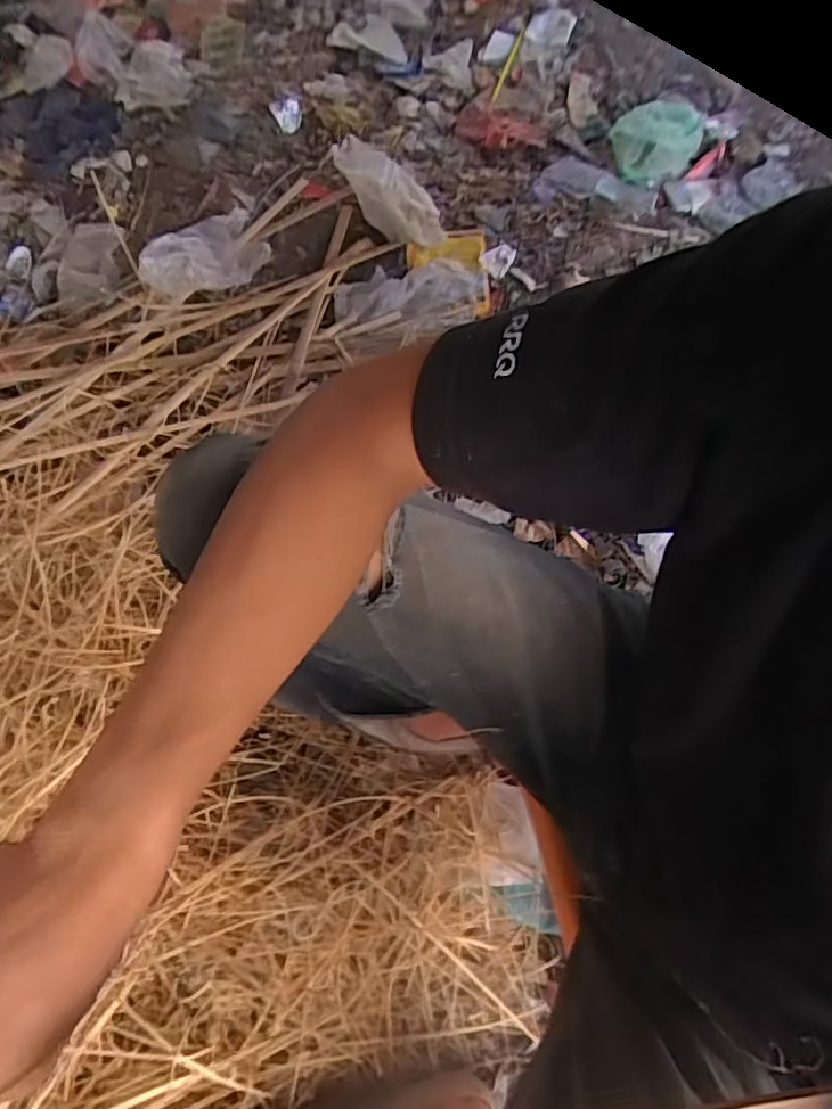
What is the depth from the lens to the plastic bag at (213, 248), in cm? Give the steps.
Edges: (146, 286), (266, 242)
Physical size across the view ≈ 20.8 cm
Size in pixels = √((266 - 146)² + (286 - 242)²) = 128 px
Focal length ≈ 670 px
Distance from the camera = focal length · physical size / size in pixels = 670 · 20.8 / 128 = 108.9 cm
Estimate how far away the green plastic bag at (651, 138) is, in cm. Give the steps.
Edges: (608, 137), (703, 137)
Physical size across the view ≈ 16.7 cm
Size in pixels = 703 - 608 = 95 px
Distance from the camera = focal length · physical size / size in pixels = 670 · 16.7 / 95 = 117.8 cm
